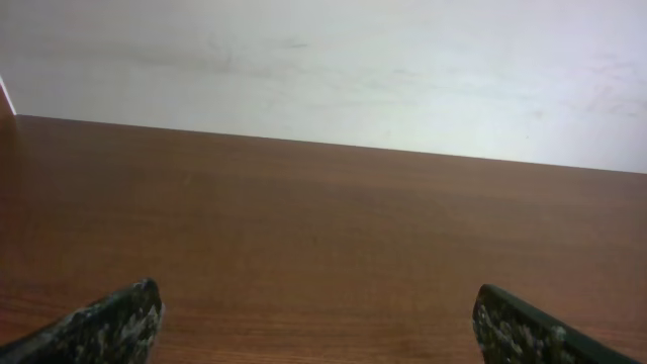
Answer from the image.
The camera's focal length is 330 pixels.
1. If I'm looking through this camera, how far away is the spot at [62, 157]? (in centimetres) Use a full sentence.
The estimated depth of the spot at [62, 157] from the camera is 48.1 centimetres.
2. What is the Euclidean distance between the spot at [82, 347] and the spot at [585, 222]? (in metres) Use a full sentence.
Going straight from the spot at [82, 347] to the spot at [585, 222] covers 0.593 metres.
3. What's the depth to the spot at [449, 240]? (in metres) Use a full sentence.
The camera sees the spot at [449, 240] at a depth of 0.404 metres.
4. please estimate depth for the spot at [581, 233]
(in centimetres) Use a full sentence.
Measured from the camera, the spot at [581, 233] is 44.8 centimetres away.
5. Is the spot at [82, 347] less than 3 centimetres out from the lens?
Nope
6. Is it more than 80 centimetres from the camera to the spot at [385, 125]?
Nope
